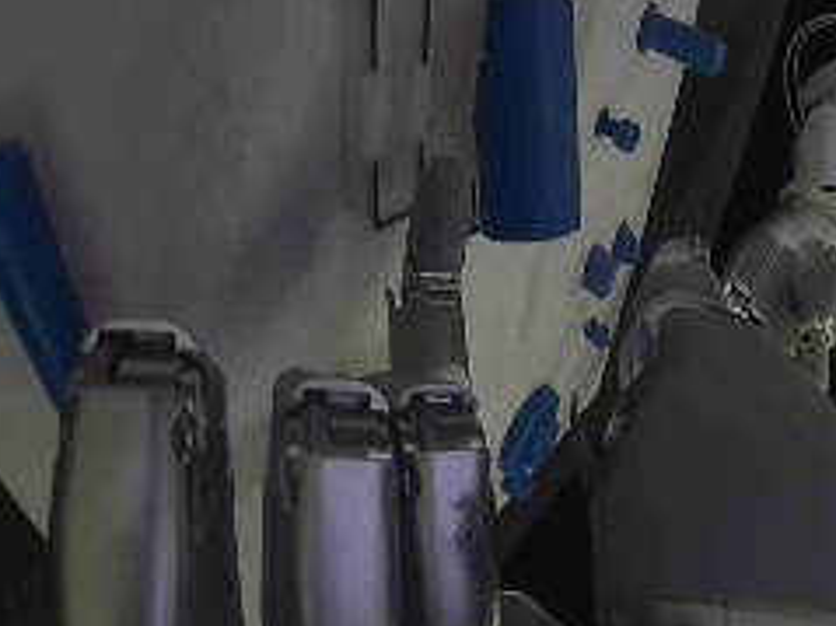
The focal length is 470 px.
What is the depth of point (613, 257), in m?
0.284
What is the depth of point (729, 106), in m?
0.437
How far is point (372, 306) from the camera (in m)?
0.165
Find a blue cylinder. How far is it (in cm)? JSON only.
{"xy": [529, 85], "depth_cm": 12.8}
